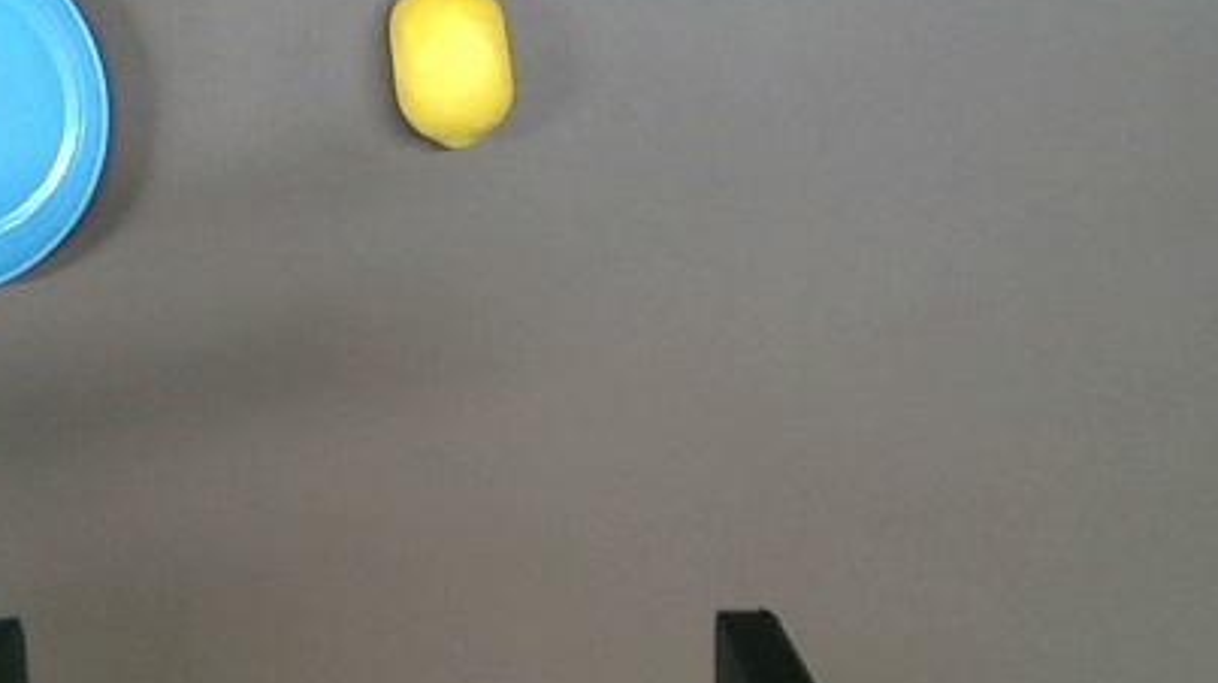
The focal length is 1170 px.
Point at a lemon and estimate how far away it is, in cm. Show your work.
Position in the image: (448, 19)
Edges: (394, 61), (505, 46)
Apparent size = √((505 − 394)² + (61 − 46)²) = 112 px
True size ≈ 5.4 cm
Distance = focal length × true size ÷ apparent size = 1170 × 5.4 ÷ 112 = 56.4 cm
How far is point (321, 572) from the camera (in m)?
0.667
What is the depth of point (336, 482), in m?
0.657
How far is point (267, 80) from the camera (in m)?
0.618
